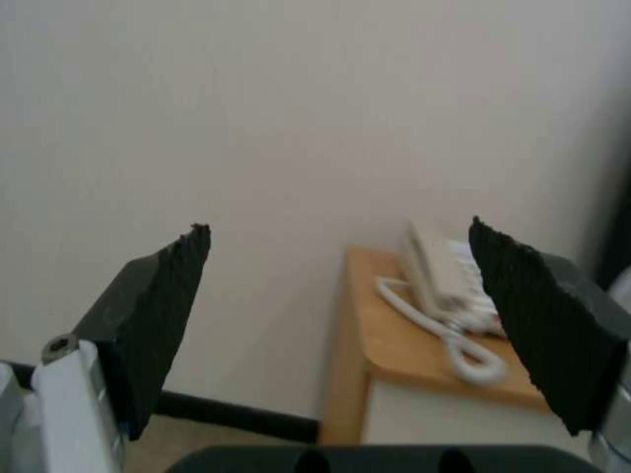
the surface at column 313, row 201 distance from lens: 67 cm
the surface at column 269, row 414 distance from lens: 81 cm
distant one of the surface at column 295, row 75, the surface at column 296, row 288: the surface at column 296, row 288
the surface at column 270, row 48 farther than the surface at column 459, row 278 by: 17 cm
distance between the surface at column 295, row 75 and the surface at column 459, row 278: 40 cm
